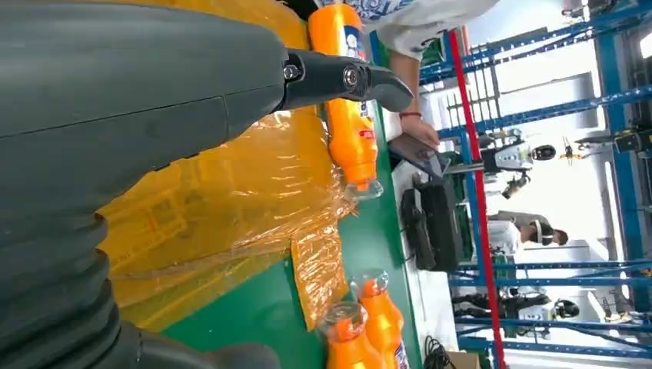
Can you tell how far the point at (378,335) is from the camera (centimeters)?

Looking through the camera, the point at (378,335) is about 47.5cm away.

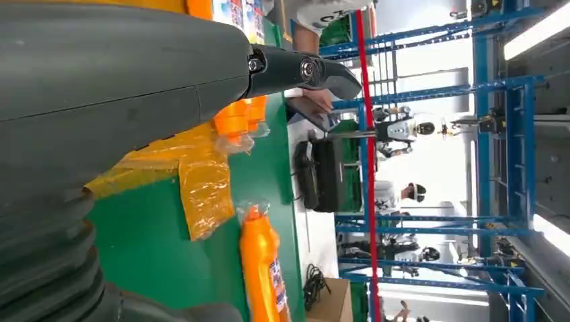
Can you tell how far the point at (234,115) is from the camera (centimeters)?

Looking through the camera, the point at (234,115) is about 42.1cm away.

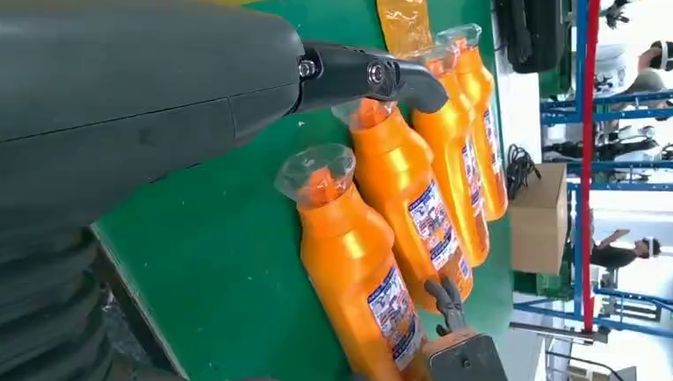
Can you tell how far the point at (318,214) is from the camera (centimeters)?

Looking through the camera, the point at (318,214) is about 28.0cm away.

